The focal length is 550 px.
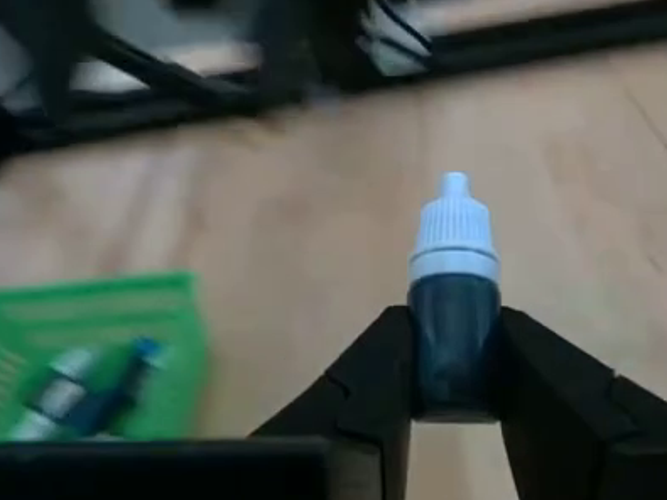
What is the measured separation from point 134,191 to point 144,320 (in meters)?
0.19

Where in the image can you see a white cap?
(455, 249)

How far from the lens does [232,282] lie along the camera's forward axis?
391 mm

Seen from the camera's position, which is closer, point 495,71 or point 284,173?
point 284,173

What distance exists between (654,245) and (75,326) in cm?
36.3

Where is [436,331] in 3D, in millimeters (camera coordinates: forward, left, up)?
(94, -18, -14)

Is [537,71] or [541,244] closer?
[541,244]

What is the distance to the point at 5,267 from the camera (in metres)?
0.47

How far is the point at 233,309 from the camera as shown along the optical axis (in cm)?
37.4

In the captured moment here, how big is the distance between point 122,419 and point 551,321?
25.5cm

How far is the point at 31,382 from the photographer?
374mm

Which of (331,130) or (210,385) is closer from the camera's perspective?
(210,385)

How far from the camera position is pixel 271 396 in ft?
1.05

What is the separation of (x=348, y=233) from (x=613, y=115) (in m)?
0.24

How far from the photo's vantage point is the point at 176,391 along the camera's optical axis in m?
0.31

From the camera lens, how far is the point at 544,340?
8.4cm

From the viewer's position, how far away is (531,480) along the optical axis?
7.8cm

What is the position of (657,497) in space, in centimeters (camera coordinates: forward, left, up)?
(4.6, -2.9, -2.2)
